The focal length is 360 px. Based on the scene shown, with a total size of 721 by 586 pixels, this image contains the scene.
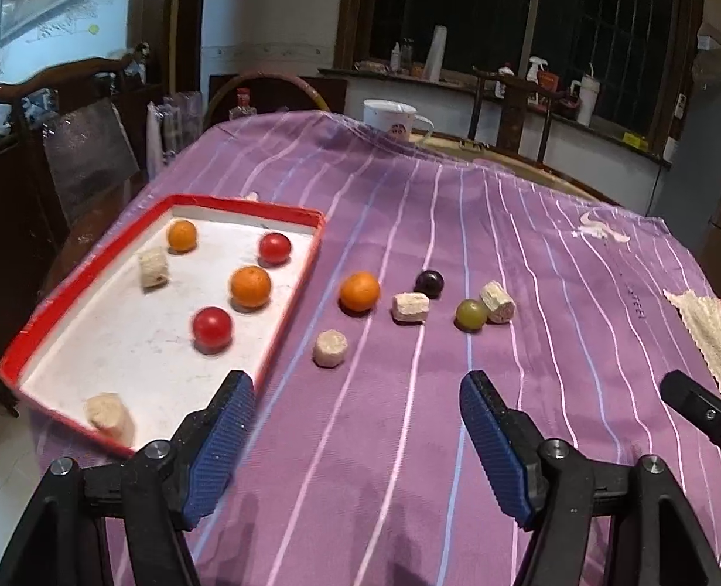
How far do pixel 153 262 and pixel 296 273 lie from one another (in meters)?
0.137

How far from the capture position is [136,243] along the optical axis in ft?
1.116

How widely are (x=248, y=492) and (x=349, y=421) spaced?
0.081m

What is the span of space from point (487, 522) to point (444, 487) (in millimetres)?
36

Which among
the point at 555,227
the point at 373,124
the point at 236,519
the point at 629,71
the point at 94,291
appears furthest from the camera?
the point at 629,71

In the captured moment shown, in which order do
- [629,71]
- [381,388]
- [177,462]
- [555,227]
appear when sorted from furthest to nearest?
[629,71], [555,227], [381,388], [177,462]

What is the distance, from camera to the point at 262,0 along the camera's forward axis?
1.364m

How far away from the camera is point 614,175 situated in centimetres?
146.9

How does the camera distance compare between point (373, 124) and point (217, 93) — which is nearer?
point (373, 124)

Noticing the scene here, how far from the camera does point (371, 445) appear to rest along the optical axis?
8.42 inches

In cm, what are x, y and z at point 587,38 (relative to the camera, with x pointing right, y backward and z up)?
(120.6, -125.4, 132.5)

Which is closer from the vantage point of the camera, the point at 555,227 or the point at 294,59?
the point at 555,227

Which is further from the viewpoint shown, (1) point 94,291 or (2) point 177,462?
(1) point 94,291

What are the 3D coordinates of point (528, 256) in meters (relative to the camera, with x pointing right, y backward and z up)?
(0.214, -0.423, 0.045)

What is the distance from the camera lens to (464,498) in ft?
0.614

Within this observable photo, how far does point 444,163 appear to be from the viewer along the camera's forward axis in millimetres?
651

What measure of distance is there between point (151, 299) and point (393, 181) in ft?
1.343

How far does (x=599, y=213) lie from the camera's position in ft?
1.935

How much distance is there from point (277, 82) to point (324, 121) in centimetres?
131.9

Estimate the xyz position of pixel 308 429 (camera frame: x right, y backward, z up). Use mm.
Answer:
(-33, -217, -88)

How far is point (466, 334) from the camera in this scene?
305 millimetres

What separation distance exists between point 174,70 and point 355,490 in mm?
1916

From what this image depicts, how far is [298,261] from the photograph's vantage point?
358mm
